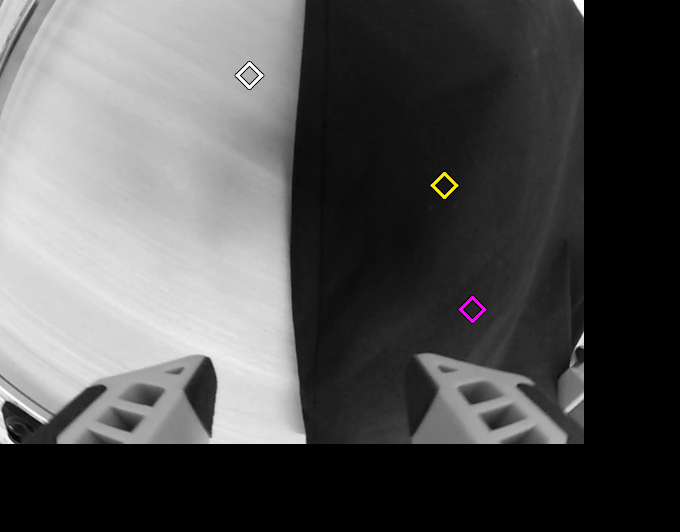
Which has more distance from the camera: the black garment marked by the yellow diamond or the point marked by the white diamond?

black garment marked by the yellow diamond

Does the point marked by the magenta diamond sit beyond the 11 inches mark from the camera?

no

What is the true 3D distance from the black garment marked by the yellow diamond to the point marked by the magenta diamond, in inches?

3.2

